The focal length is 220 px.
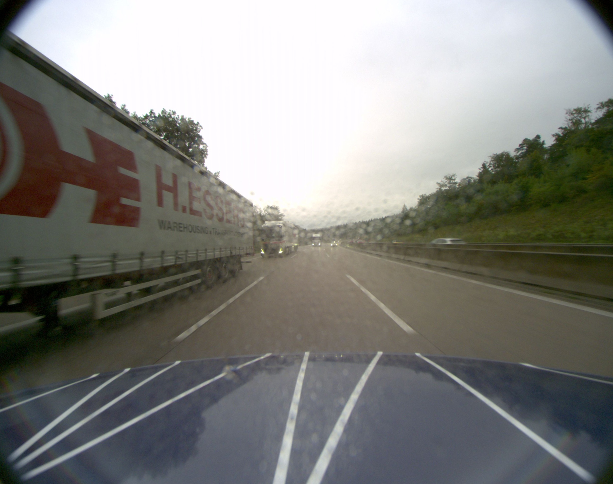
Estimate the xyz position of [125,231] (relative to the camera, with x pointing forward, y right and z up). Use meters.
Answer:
(3.91, -3.31, 0.24)

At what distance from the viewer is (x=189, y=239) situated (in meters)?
6.00

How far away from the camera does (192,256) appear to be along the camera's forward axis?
612 centimetres

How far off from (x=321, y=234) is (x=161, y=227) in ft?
222

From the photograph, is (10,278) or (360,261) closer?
(10,278)

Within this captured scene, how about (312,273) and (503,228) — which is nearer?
(312,273)

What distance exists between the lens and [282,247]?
22.2 metres

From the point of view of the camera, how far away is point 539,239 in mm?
28197

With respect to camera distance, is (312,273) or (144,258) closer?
(144,258)

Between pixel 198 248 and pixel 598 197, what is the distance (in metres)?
46.4

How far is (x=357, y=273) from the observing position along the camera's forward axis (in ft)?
36.0

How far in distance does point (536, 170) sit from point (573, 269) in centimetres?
8101

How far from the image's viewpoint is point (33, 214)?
2.60m

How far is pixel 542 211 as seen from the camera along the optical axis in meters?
33.2

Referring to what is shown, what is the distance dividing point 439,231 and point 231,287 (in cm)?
6313

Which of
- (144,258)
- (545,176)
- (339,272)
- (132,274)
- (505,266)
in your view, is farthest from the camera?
(545,176)

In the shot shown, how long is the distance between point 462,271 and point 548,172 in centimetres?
6926

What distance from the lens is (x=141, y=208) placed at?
4.29m

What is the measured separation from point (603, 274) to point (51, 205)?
10.5 meters

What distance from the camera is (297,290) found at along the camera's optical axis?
7.52m

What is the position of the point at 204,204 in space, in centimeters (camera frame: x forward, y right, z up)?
(692, -333, 129)

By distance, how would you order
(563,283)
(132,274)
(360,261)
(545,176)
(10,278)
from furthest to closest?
(545,176) → (360,261) → (563,283) → (132,274) → (10,278)

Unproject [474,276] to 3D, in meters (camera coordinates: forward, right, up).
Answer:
(8.78, 6.80, -1.29)
